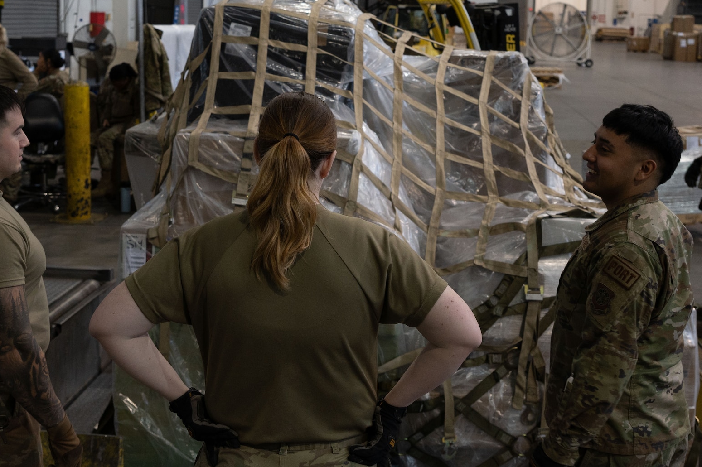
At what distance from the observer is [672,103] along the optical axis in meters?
18.9

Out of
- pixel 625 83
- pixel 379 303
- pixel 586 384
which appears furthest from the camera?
pixel 625 83

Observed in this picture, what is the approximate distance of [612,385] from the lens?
228cm

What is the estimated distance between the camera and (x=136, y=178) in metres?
6.28

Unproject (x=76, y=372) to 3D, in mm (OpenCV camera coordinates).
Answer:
(-1604, 813, 4824)

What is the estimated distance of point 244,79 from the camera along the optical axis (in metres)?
4.22

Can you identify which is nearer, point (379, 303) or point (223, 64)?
point (379, 303)

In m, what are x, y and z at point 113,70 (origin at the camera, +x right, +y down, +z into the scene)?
(-2.63, -1.81, 9.22)

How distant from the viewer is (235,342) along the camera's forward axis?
6.05 ft

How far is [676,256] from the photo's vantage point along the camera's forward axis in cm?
236

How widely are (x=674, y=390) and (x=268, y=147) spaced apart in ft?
4.63

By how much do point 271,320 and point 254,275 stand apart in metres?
0.11

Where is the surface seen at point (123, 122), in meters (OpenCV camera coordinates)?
(-2.61, -1.27, 9.52)

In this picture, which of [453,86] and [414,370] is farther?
[453,86]

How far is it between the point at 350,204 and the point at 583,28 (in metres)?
22.4

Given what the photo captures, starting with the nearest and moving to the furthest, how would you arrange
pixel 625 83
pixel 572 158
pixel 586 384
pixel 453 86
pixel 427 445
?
pixel 586 384, pixel 427 445, pixel 453 86, pixel 572 158, pixel 625 83

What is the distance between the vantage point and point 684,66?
28998 millimetres

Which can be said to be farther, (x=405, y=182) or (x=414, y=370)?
(x=405, y=182)

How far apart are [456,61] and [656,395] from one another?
3169mm

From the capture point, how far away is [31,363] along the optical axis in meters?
2.40

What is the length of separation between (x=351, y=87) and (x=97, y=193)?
6624mm

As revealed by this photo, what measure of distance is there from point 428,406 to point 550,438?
122cm

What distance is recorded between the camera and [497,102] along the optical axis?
5.07m
